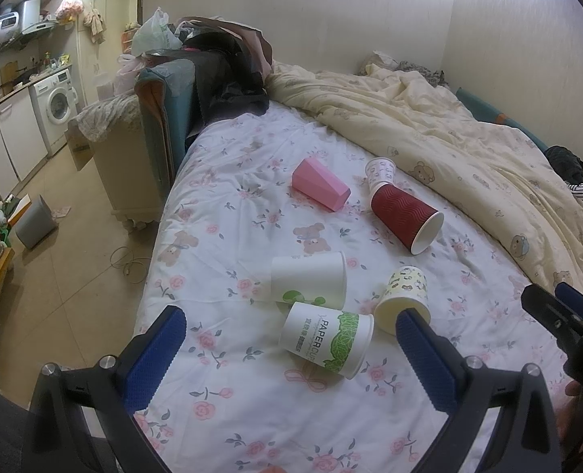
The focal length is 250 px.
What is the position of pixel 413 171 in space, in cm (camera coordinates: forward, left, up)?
(53.3, -29.4, 15.8)

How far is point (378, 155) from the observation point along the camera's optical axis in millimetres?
597

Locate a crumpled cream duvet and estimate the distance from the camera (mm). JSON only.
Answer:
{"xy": [470, 133], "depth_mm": 724}

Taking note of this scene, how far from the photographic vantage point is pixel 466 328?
0.946ft

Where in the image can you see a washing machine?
(57, 100)

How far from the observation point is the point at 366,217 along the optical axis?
1.438 feet

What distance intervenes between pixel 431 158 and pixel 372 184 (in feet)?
0.636

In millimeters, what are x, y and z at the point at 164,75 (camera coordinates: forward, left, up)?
(346, 237, 301)

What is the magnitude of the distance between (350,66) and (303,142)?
116.4cm

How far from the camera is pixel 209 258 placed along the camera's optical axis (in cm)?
31.6

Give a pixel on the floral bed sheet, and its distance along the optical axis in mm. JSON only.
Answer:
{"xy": [248, 415], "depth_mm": 192}

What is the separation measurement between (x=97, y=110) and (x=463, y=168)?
3.396ft

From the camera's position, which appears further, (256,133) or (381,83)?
(381,83)

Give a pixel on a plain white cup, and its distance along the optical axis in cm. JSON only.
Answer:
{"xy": [309, 278], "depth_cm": 26.5}

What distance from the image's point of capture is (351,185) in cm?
50.5

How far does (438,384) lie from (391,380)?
218mm

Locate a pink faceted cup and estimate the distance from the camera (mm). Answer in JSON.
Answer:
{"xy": [319, 185], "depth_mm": 422}

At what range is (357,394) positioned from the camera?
22.4cm

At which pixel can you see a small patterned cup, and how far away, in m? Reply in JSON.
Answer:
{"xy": [381, 173], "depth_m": 0.463}

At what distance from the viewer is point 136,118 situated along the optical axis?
0.551m

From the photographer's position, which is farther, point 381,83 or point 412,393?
point 381,83

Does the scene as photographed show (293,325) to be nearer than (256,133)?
Yes

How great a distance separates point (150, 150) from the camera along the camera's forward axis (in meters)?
0.457
